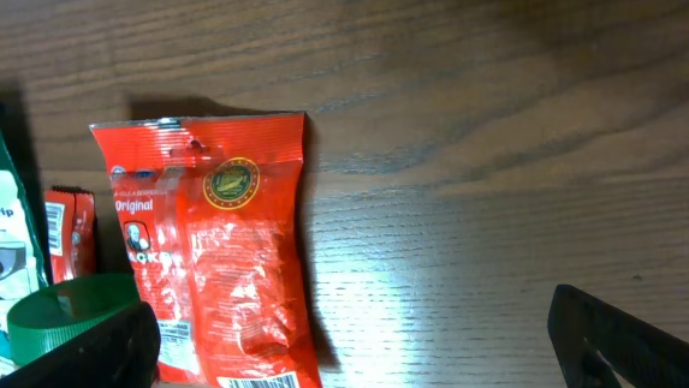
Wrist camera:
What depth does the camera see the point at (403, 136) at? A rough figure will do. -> approx. 19 centimeters
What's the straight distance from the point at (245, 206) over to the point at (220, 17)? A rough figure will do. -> approx. 10 centimeters
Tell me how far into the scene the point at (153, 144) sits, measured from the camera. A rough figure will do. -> approx. 20 centimeters
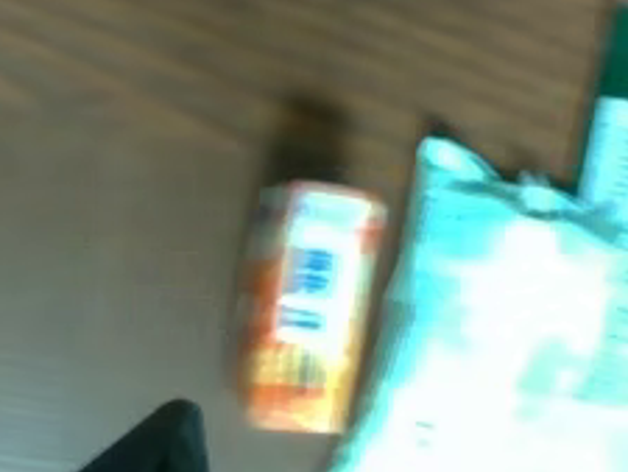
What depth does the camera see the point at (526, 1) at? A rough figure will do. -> approx. 35 centimeters
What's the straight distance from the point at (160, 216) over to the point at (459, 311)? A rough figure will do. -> approx. 11 centimeters
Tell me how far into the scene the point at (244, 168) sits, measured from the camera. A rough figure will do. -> approx. 33 centimeters
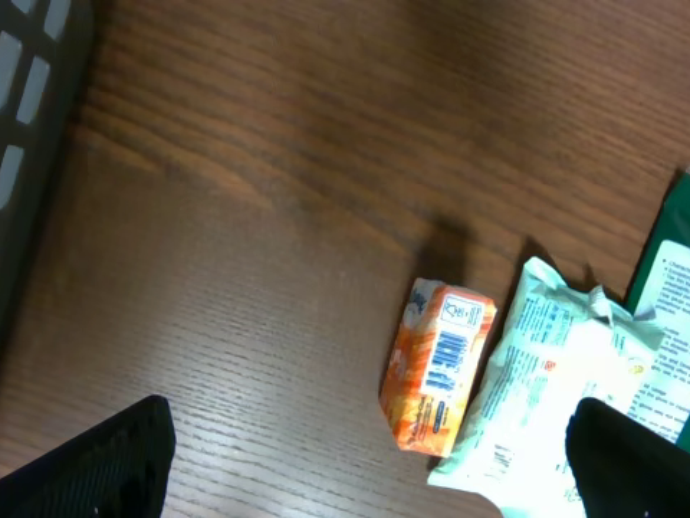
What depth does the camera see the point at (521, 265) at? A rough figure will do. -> approx. 26 centimeters
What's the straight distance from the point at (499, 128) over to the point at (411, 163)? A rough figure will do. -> approx. 5 centimeters
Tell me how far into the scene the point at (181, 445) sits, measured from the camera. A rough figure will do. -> approx. 25 centimeters
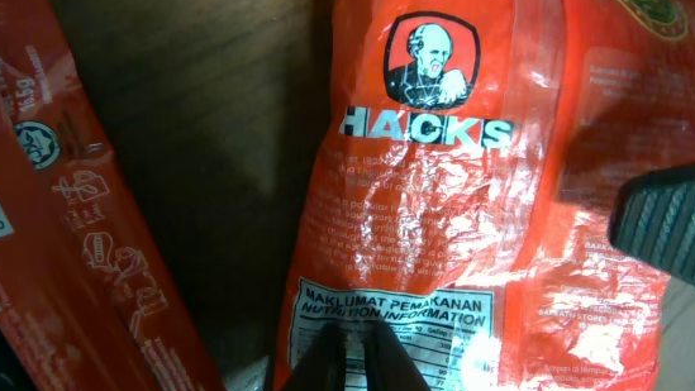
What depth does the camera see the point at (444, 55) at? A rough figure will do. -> approx. 8 centimeters
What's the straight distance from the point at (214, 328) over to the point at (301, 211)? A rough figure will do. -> approx. 3 centimeters
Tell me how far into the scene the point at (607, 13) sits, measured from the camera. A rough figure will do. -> approx. 9 centimeters
